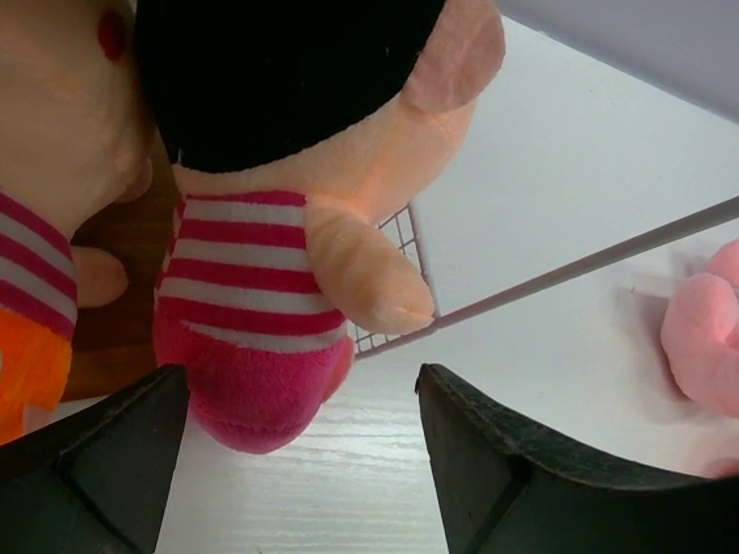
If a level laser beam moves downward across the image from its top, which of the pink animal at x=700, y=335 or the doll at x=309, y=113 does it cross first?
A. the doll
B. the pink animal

A.

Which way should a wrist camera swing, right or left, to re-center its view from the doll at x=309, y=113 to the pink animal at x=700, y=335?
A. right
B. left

A.

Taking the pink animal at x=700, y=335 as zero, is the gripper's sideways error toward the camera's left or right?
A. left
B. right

A.

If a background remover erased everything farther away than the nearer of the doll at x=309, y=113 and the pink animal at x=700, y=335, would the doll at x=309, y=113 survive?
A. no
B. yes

B.

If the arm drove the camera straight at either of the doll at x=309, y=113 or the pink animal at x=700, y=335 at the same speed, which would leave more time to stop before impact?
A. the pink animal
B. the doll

A.

